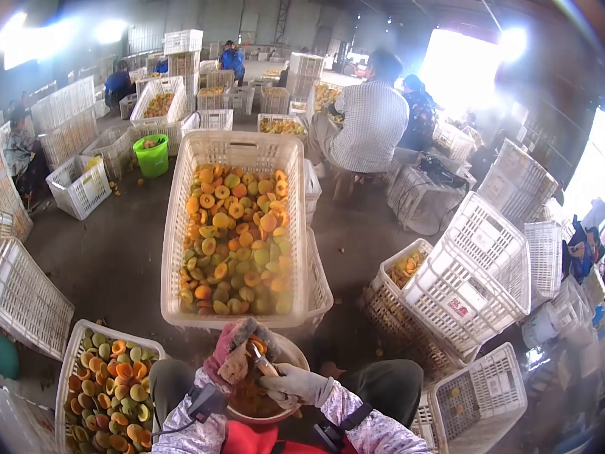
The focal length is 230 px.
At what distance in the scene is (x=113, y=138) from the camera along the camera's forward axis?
4.477 ft

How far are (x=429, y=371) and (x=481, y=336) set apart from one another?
1.014 ft

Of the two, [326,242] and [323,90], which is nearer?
[326,242]

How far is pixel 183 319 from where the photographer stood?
471 millimetres

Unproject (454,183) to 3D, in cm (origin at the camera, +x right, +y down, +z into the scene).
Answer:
(96.4, -28.8, 123.6)

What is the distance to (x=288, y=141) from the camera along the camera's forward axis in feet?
2.157

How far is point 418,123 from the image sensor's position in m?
1.626

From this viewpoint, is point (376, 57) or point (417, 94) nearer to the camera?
point (376, 57)

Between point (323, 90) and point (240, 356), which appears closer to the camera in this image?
point (240, 356)

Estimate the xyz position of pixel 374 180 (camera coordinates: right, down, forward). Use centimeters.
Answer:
(54.5, -35.7, 168.3)

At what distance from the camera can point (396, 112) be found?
102.9cm

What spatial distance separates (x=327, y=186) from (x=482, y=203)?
1.020 m

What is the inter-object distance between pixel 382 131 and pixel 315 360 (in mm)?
1074

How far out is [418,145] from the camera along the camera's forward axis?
162.8cm

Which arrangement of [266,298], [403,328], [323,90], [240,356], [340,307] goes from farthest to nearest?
[323,90] → [340,307] → [403,328] → [266,298] → [240,356]

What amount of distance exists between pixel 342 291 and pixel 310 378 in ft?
2.268

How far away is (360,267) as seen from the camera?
1.085 metres

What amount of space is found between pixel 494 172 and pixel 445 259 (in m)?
1.523

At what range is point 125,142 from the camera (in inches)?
51.63

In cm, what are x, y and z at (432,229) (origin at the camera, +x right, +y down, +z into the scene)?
(86.5, 0.5, 137.4)

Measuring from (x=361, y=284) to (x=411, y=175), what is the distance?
758 mm

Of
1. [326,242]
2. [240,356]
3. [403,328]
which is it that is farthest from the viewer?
[326,242]

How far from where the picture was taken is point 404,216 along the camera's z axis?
136.6cm
